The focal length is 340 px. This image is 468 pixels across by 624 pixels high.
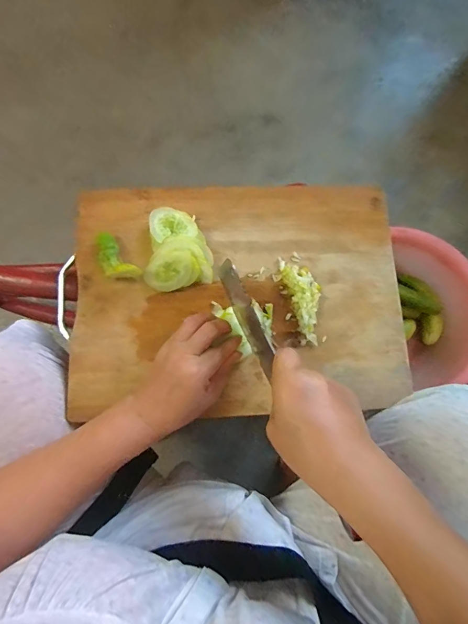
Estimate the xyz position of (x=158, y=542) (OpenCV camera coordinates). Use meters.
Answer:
(-0.073, 0.223, 0.331)

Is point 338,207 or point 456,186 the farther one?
point 456,186

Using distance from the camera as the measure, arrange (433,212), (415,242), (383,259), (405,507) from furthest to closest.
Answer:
(433,212)
(415,242)
(383,259)
(405,507)

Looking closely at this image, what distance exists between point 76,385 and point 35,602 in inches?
8.03

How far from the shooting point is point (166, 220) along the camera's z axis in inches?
16.55

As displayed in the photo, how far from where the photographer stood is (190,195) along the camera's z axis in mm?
448

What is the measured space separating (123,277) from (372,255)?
0.32m

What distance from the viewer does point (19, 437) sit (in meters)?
0.35

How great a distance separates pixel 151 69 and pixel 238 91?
246 millimetres

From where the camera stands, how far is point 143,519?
36.7cm

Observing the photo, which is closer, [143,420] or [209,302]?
[143,420]

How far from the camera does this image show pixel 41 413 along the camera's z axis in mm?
365

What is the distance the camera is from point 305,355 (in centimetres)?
40.6

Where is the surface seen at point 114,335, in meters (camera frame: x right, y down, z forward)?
(-0.140, 0.028, 0.402)

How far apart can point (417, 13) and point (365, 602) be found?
4.602ft

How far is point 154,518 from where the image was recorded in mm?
365

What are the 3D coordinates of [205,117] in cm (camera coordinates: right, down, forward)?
(-7.7, -52.6, 92.6)

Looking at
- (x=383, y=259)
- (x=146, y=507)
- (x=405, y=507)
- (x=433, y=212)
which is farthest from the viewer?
(x=433, y=212)

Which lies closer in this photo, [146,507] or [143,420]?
[143,420]

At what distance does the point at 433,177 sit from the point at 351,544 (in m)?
0.81

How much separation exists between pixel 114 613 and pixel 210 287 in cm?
30.5

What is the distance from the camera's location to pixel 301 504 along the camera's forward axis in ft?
1.38

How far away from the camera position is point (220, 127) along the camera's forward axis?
3.019ft
